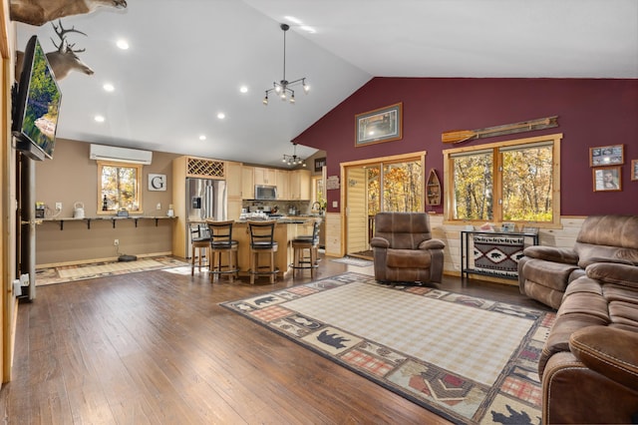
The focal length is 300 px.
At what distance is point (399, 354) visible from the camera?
2.31 m

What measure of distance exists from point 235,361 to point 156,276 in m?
3.36

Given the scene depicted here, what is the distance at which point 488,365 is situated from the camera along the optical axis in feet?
7.05

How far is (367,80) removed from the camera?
6406mm

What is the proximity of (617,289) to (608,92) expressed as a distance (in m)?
2.90

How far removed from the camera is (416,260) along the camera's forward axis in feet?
13.9

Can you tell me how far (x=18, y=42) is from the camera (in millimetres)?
3764

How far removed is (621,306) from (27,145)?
449 cm

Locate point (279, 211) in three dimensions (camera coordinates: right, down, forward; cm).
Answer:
(-124, -5, 942)

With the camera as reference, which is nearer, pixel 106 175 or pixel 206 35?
pixel 206 35

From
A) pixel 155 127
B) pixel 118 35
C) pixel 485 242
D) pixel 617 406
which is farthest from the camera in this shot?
pixel 155 127

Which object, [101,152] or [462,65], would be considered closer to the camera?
[462,65]

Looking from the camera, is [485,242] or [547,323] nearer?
[547,323]

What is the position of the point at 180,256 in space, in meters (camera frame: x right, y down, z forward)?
(-3.15, 1.01, 6.84)

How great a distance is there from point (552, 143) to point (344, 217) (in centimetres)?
397

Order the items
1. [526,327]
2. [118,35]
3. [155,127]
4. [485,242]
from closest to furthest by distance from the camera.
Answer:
[526,327] → [118,35] → [485,242] → [155,127]

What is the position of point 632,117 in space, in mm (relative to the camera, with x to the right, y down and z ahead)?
(3824, -1161, 3660)

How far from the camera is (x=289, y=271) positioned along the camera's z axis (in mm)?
5113

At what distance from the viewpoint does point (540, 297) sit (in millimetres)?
3369

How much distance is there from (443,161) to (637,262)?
2882mm

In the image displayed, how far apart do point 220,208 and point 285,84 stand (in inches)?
154

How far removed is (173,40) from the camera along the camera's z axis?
13.6ft

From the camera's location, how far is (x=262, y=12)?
13.1 feet
